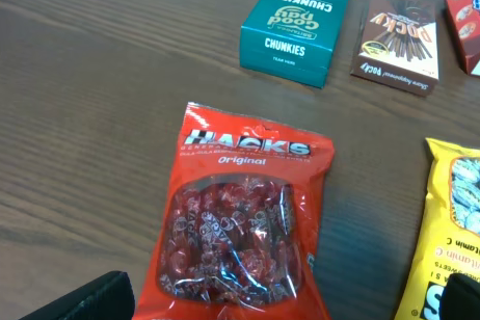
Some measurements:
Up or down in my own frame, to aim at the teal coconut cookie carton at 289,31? Up.
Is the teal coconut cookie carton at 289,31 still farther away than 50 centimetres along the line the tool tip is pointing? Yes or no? No.
